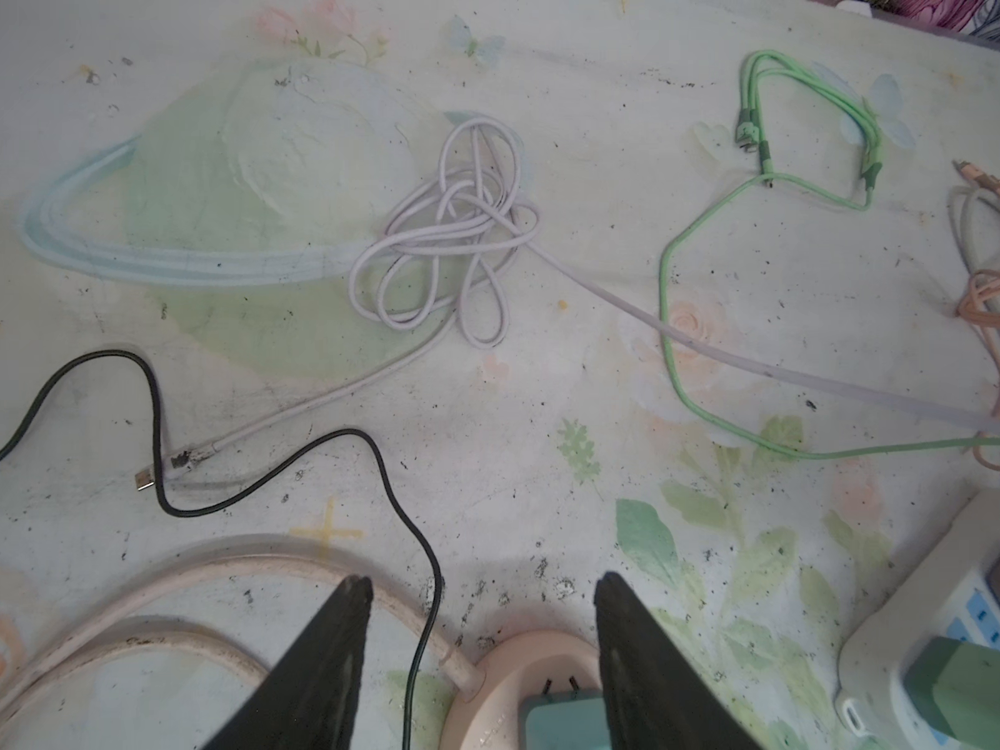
**How far off is the white power strip from whoever took this picture? Report lengths in inches. Leave out the unit.**
9.6

**Would a move to the left bring the gripper in line with the white power strip?**
No.

